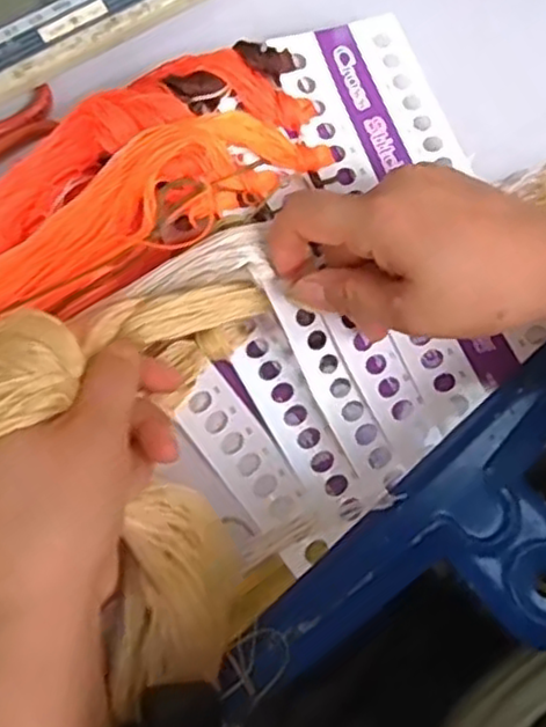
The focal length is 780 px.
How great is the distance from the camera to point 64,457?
320 mm

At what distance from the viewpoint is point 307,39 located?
1.320ft

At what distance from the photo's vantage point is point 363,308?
346 mm

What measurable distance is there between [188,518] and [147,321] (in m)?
0.093

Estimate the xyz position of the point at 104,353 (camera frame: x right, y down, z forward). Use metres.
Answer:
(-0.073, -0.009, 0.366)

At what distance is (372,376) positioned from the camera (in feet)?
1.310

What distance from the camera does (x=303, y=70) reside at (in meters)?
0.400

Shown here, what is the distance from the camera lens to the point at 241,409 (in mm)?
409

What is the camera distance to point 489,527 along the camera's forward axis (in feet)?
1.235

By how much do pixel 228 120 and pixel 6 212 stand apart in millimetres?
126

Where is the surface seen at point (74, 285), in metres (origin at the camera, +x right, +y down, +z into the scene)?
(-0.098, -0.044, 0.407)

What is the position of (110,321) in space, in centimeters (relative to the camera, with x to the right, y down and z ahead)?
(-7.3, -2.4, 37.4)

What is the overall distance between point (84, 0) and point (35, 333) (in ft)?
0.710

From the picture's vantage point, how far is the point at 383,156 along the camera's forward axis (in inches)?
16.12

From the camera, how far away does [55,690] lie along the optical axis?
30.5 centimetres
